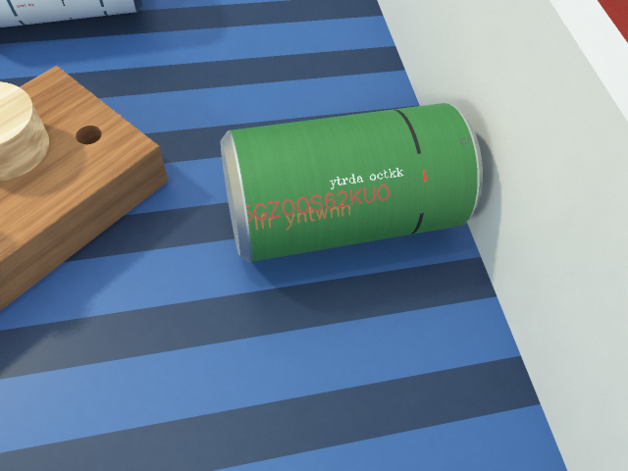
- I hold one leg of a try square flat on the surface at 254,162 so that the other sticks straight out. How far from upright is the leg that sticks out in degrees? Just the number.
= 9
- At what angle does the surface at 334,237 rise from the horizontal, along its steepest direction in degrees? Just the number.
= 89
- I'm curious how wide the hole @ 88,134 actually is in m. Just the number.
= 0.013
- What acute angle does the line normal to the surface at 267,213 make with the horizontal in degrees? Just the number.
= 40
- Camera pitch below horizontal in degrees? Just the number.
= 58
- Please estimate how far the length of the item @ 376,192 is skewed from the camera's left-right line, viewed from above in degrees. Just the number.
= 13
